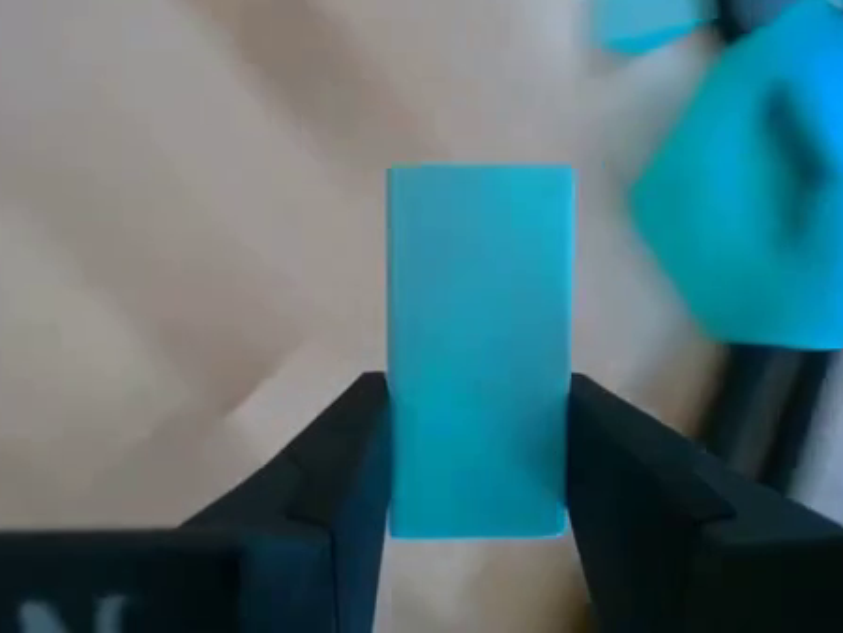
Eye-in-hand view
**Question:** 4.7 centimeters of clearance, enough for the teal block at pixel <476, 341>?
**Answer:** Yes.

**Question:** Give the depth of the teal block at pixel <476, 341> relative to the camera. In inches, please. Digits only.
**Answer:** 3.7

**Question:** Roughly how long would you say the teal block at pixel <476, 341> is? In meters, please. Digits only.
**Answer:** 0.058

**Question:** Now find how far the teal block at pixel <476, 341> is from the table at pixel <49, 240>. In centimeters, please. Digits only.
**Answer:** 14.9

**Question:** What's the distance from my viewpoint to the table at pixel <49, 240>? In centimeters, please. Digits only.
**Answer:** 18.1

